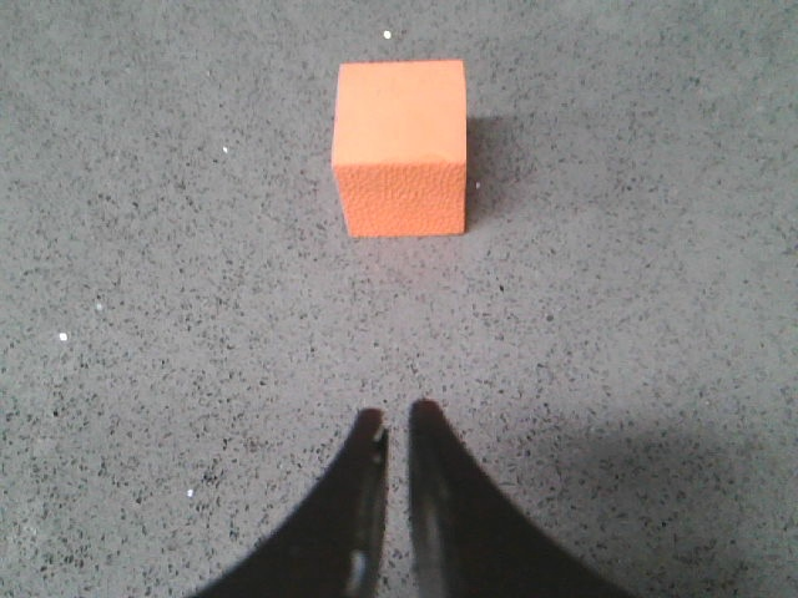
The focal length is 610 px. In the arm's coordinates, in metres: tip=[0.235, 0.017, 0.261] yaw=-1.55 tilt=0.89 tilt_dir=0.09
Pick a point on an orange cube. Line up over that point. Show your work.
Orange cube: at (400, 111)
Going straight down, the gripper lands at: (442, 554)
Offset right in the picture ≈ -0.007 m
Offset up in the picture ≈ 0.178 m
Picture right, in the arm's axes = (cos(yaw), sin(yaw)) = (cos(-1.55), sin(-1.55)) = (0.021, -1.000)
Picture up, in the arm's axes = (-sin(yaw), cos(yaw)) = (1.000, 0.021)
Move = offset right * picture right + offset up * picture up = -0.007 * (0.021, -1.000) + 0.178 * (1.000, 0.021) = (0.178, 0.011) m
Target = tip + move = (0.235, 0.017) + (0.178, 0.011) = (0.413, 0.028) m
Distance to move = sqrt(0.178^2 + 0.011^2) = 0.178 m
Lined up before the move (within 0.02 m)? 0.178 >= 0.02, so no
